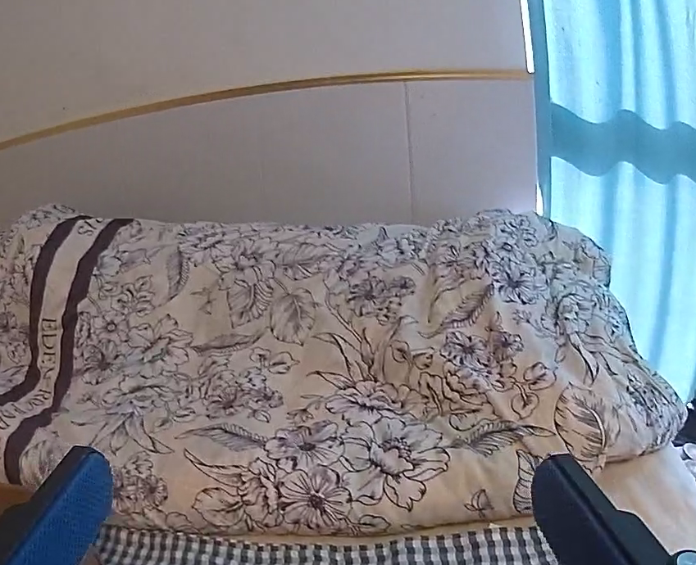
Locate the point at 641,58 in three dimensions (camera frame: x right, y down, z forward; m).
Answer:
(0.827, -0.635, 1.147)

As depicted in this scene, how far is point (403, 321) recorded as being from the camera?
73.6 cm

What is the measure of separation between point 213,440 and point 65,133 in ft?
3.76

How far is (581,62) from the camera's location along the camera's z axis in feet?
3.87

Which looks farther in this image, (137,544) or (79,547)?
(137,544)

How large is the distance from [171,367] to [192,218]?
0.64 metres

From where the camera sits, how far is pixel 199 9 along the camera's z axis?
3.865 feet

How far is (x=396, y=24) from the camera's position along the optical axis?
115.0cm

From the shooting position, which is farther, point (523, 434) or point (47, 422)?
point (47, 422)

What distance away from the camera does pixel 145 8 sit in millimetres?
1186

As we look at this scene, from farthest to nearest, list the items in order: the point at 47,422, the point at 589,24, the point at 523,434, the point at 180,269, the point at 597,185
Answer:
the point at 597,185
the point at 589,24
the point at 180,269
the point at 47,422
the point at 523,434

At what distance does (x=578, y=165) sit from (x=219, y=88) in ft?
3.25

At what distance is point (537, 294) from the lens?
0.75 m

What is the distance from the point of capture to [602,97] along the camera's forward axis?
1.21 m

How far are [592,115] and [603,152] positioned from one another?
11.1 cm

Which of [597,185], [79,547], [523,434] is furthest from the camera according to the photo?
[597,185]

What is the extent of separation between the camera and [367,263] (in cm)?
84.7

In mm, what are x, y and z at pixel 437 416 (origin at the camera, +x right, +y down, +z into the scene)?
(115, 170, 624)

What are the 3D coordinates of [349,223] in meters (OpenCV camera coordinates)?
(0.005, -0.154, 1.309)

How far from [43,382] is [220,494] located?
19.28 inches

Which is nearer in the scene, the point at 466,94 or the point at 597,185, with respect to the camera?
the point at 466,94

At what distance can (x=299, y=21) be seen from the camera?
1169mm

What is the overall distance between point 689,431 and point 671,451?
1.12 m
